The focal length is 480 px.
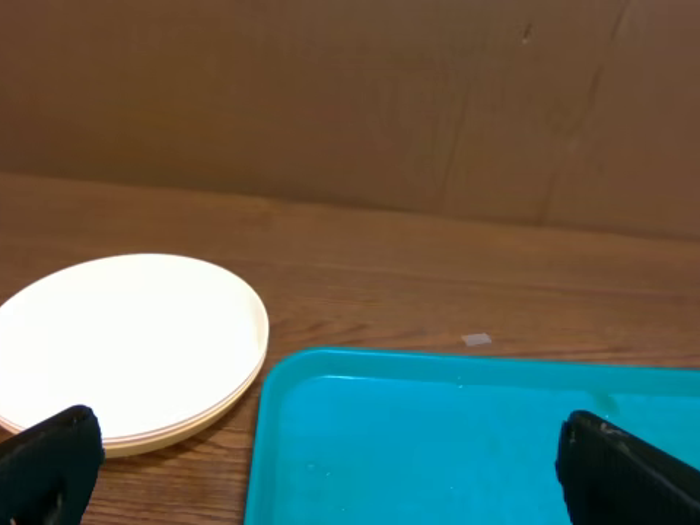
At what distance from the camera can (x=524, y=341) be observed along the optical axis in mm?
415

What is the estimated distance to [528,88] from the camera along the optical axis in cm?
55.3

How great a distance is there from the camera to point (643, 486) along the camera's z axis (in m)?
0.073

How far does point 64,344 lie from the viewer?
325 millimetres

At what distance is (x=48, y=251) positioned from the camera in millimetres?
436

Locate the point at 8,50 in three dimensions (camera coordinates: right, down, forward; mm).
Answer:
(-390, -242, 519)

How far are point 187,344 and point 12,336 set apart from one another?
111 mm

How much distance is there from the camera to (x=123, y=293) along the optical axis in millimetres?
375

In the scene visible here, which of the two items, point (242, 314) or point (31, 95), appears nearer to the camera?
point (242, 314)

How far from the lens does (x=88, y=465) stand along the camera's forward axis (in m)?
0.089

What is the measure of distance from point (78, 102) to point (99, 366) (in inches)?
15.27

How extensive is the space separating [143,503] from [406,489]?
0.144m

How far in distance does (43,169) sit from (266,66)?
0.329 metres

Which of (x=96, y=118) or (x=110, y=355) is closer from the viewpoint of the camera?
(x=110, y=355)

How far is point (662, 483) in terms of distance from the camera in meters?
0.069

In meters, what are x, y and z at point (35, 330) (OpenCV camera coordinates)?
(-0.217, 0.047, 0.315)

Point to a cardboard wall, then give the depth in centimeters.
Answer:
(298, 101), 55.1 centimeters

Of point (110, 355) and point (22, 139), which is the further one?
point (22, 139)
